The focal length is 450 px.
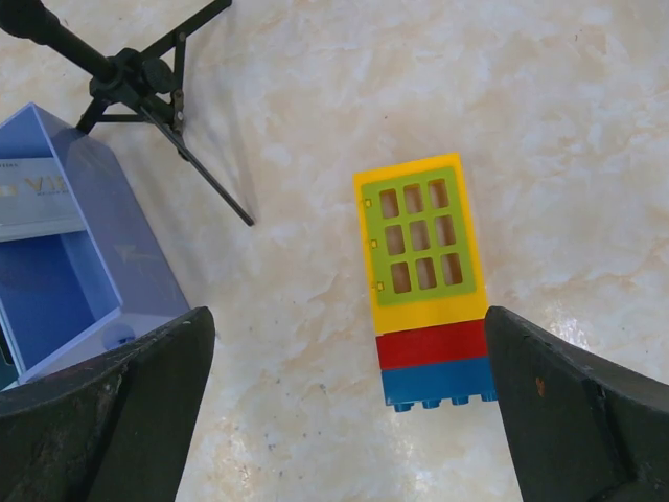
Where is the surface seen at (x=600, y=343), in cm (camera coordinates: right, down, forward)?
(15.2, 5.3, 24.7)

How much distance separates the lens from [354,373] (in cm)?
28.6

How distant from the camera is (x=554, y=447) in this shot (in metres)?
0.095

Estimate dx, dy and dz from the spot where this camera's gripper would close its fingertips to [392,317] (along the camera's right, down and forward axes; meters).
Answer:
(0.028, 0.016, 0.103)

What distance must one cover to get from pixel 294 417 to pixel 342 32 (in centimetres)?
27.1

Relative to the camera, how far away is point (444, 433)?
0.866 ft

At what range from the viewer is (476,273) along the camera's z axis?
243 millimetres

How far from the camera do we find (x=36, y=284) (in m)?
0.314

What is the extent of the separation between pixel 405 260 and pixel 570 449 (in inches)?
6.67

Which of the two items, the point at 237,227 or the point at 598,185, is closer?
the point at 598,185

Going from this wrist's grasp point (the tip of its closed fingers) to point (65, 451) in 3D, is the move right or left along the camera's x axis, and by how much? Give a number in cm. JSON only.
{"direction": "left", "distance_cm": 4.9}

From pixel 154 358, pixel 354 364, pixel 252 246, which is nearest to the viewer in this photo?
pixel 154 358

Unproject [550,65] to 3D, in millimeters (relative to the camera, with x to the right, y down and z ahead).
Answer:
(139, -119, 281)

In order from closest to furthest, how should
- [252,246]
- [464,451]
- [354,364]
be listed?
1. [464,451]
2. [354,364]
3. [252,246]

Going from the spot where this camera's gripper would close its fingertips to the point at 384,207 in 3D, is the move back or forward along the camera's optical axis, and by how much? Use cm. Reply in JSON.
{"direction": "forward", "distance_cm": 11.3}

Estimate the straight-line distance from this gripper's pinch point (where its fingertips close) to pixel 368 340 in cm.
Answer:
14.4

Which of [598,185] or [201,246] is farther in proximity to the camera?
[201,246]

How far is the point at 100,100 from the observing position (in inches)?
12.30

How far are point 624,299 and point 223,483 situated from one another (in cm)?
27.5

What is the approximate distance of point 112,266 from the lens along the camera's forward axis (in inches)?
10.65

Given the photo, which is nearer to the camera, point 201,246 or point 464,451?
point 464,451

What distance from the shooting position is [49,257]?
34.1cm

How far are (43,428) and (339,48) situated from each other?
1.032 feet

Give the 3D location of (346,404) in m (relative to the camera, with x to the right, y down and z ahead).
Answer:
(0.008, 0.097, 0.285)

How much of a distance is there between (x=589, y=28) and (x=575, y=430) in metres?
0.287

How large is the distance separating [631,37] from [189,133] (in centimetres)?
31.2

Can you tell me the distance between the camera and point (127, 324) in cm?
26.9
